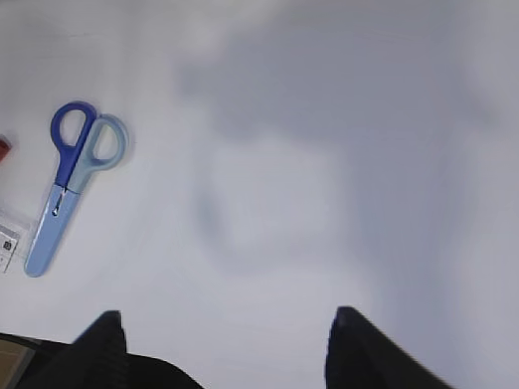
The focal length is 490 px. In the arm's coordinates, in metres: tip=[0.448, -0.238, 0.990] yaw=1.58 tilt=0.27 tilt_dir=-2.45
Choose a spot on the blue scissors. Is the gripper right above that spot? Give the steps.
Blue scissors: at (80, 163)
Going straight down, the gripper lands at: (271, 195)
Offset right in the picture ≈ -0.124 m
Offset up in the picture ≈ 0.018 m
Picture right, in the arm's axes = (cos(yaw), sin(yaw)) = (cos(1.58), sin(1.58)) = (-0.009, 1.000)
Picture up, in the arm's axes = (-sin(yaw), cos(yaw)) = (-1.000, -0.009)
Move = offset right * picture right + offset up * picture up = -0.124 * (-0.009, 1.000) + 0.018 * (-1.000, -0.009) = (-0.017, -0.124) m
Target = tip + move = (0.448, -0.238) + (-0.017, -0.124) = (0.431, -0.362) m
Distance to move = sqrt((-0.017)^2 + (-0.124)^2) = 0.125 m
Lined up (within 0.02 m)? 0.125 >= 0.02, so no
